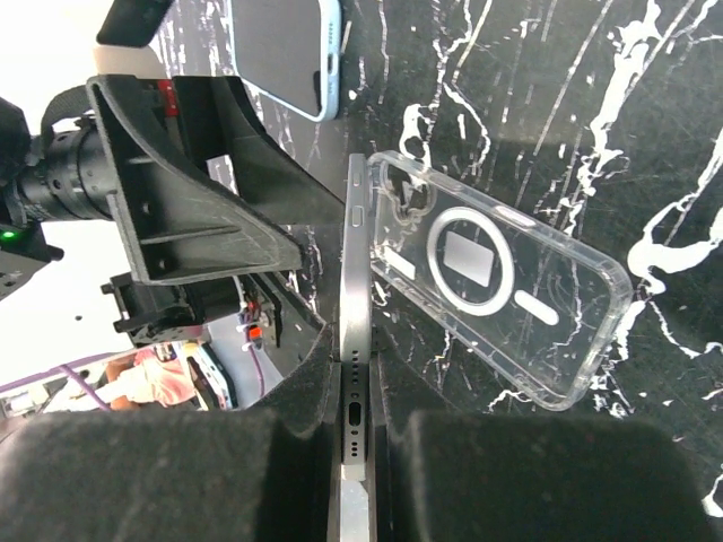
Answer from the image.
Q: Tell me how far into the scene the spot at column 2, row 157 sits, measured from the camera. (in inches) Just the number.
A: 9.2
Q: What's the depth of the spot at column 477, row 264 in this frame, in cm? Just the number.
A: 21.9
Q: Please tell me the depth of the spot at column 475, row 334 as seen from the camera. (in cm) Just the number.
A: 23.5
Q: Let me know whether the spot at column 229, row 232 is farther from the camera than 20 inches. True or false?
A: False.
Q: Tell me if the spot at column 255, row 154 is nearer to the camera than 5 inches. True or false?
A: False.
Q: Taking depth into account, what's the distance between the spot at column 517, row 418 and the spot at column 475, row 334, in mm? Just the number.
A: 208
